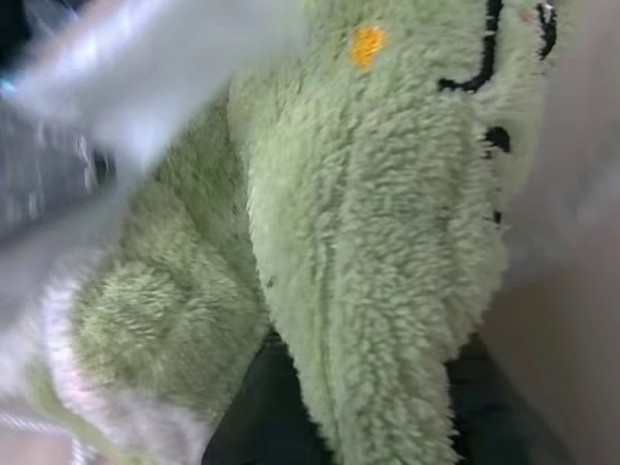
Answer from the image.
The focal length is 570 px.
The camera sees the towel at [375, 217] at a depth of 0.06 m.
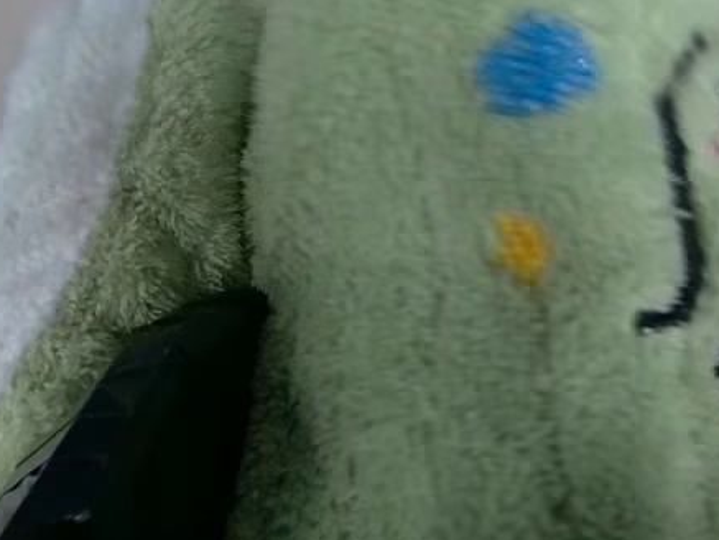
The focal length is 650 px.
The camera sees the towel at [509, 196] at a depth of 0.07 m.
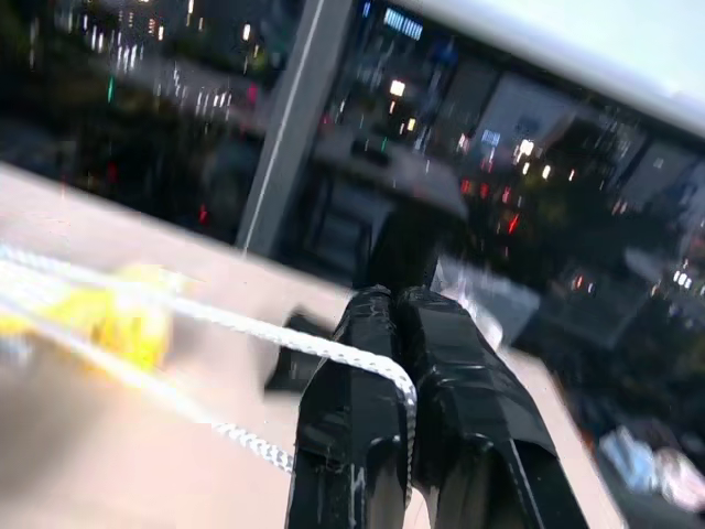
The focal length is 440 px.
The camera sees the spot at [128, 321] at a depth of 0.36 m.
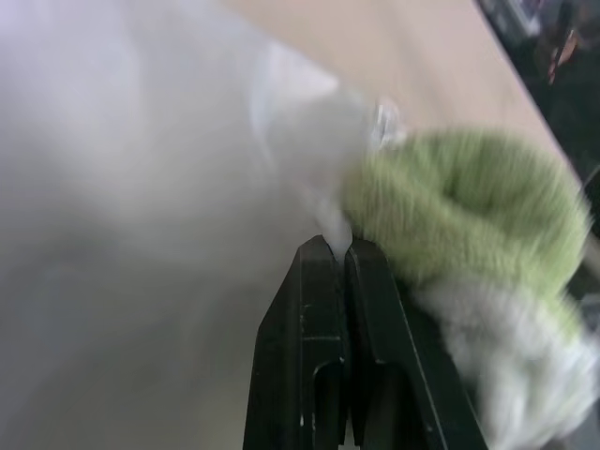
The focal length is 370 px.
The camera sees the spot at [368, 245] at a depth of 0.08 m.
